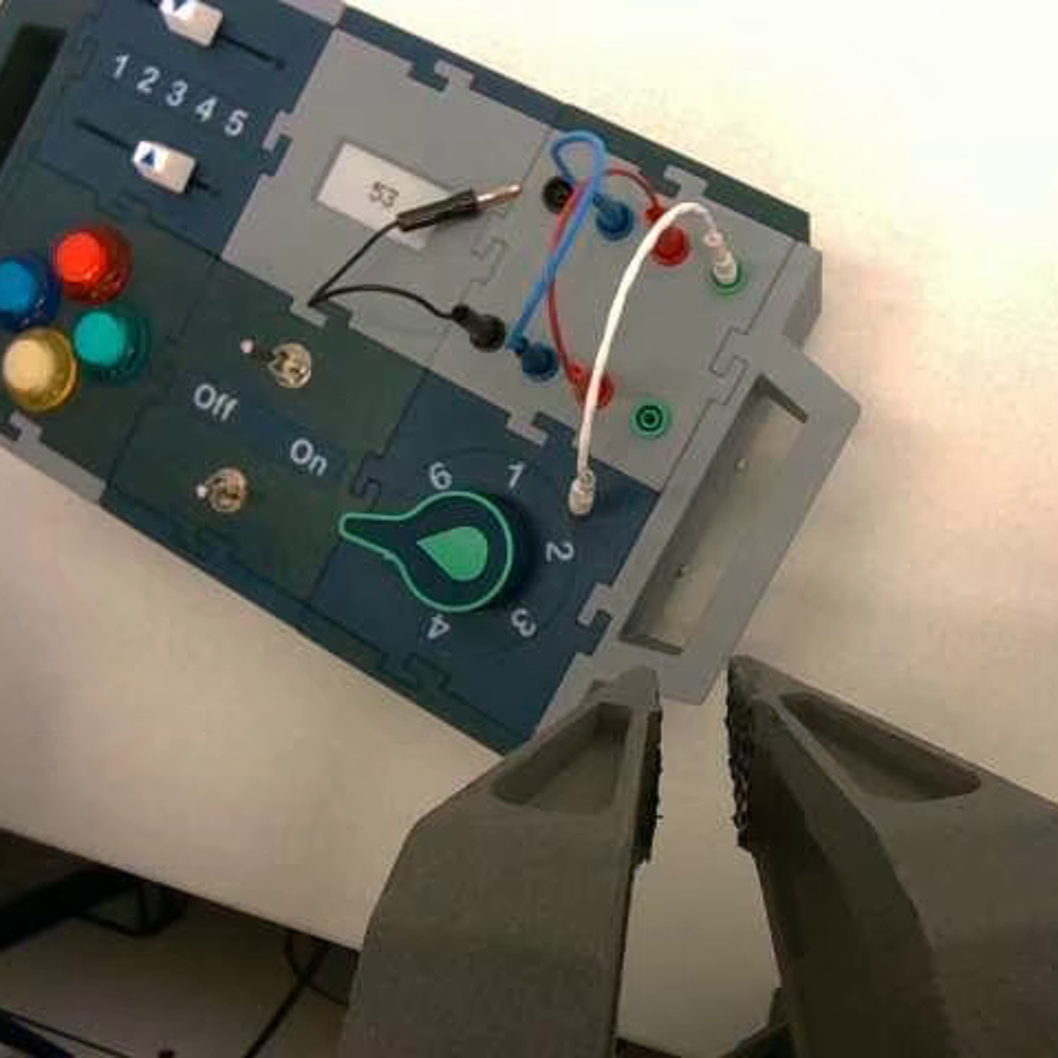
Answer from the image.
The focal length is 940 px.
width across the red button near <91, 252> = 0.029 metres
